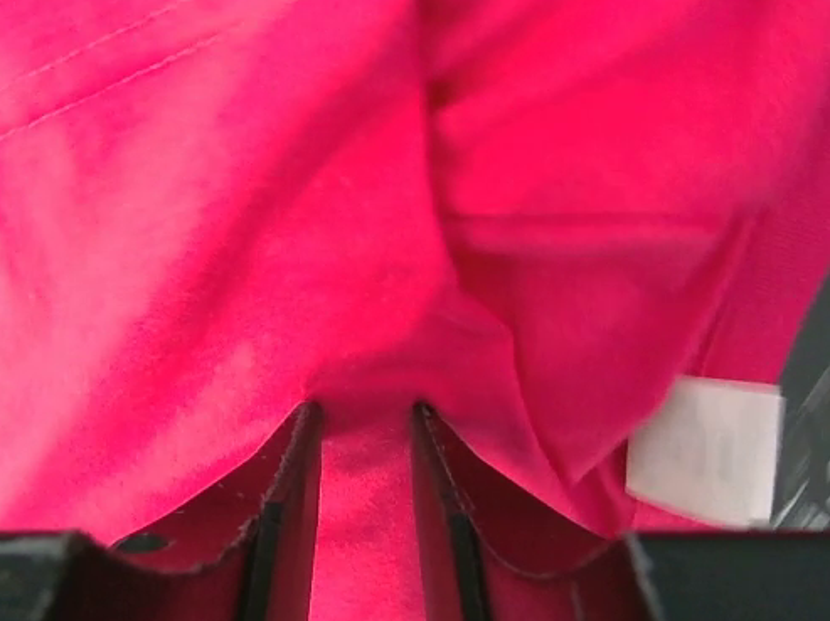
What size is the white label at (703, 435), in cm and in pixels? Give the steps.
Actual span ~ 3.0 cm
Edge pixels: (695, 517), (710, 381)
Apparent span = sqrt((710 - 695)**2 + (517 - 381)**2) = 137 px
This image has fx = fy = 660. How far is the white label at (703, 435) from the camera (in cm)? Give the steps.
Distance = focal length * actual span / apparent span = 660 * 3.0 / 137 = 14.5 cm
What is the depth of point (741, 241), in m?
0.13
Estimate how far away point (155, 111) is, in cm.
12.6
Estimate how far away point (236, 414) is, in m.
0.14
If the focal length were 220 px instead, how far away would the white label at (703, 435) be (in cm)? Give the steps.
Distance = focal length * actual span / apparent span = 220 * 3.0 / 137 = 4.8 cm
